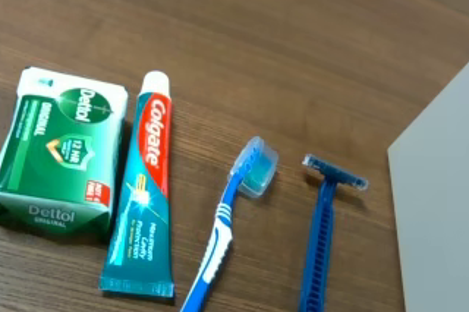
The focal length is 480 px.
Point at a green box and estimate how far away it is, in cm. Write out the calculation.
Position in the image: (52, 182)
Edges: (5, 143), (115, 164)
Apparent size = sqrt((115 - 5)^2 + (164 - 143)^2) = 112 px
True size: about 5.1 cm
Distance = focal length * true size / apparent size = 480 * 5.1 / 112 = 21.9 cm
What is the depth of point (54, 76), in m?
0.251
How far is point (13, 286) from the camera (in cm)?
20.8
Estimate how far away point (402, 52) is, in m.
0.461
